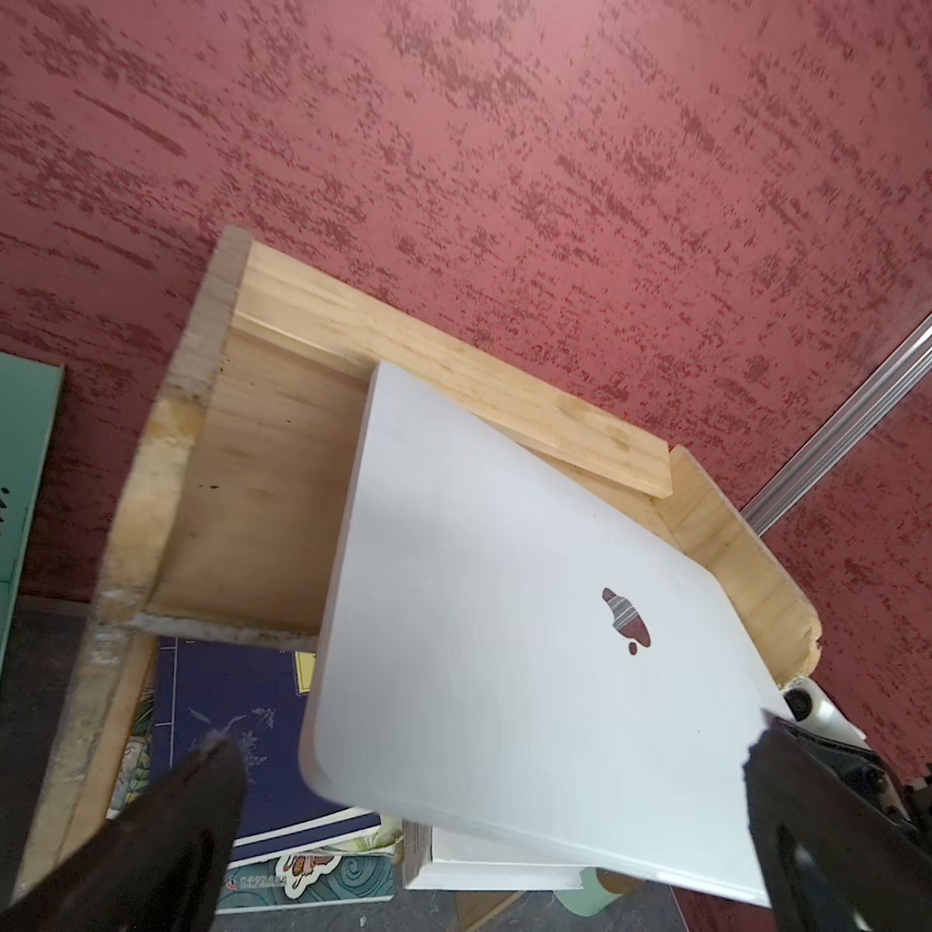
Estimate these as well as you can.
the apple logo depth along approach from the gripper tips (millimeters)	138
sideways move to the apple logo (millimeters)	right by 69
